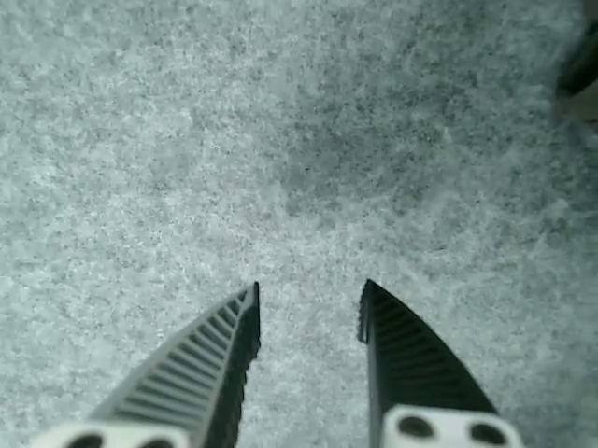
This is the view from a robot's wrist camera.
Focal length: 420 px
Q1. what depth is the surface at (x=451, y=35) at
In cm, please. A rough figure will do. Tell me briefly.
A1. Close to 14 cm.

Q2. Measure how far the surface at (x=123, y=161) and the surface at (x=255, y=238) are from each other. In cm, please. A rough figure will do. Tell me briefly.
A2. Approximately 6 cm.

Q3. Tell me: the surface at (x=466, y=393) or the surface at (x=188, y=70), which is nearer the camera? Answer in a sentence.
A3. It's the surface at (x=466, y=393).

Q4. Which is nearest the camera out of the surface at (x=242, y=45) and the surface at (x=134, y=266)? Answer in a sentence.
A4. Pretty sure it's the surface at (x=242, y=45).

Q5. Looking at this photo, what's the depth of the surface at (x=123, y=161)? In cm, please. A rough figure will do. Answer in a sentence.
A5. I'd say 16 cm.

